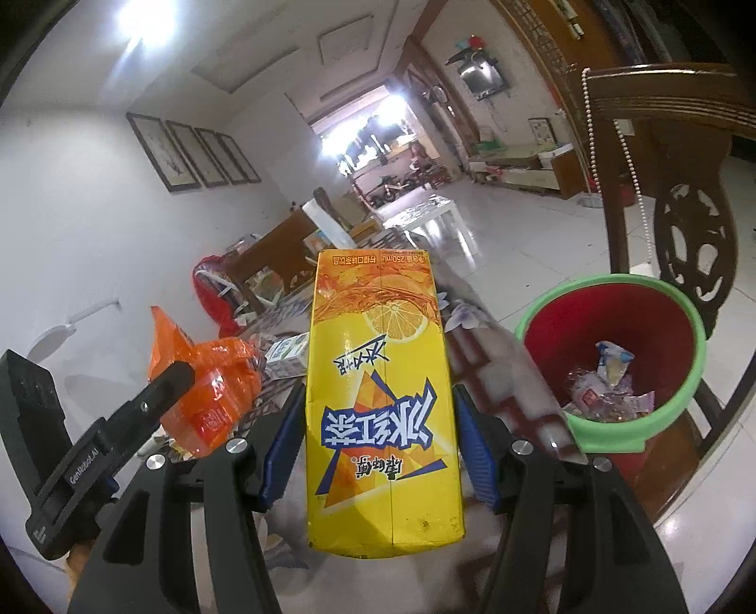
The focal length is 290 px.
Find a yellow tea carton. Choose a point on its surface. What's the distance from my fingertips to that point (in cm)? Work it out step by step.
Where the fingertips would meet: at (381, 398), depth ~ 12.9 cm
Yellow tea carton: at (384, 493), depth ~ 8.5 cm
Ahead = object depth - fingertip depth = 8.5 - 12.9 = -4.4 cm
Right of the fingertips ~ 0.1 cm
Down from the fingertips ~ 2.2 cm
Total distance = sqrt(ahead**2 + right**2 + down**2) = sqrt((-4.4)**2 + 0.1**2 + 2.2**2) = 4.9 cm
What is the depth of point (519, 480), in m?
0.062
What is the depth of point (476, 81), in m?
2.255
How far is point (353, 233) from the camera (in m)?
2.067
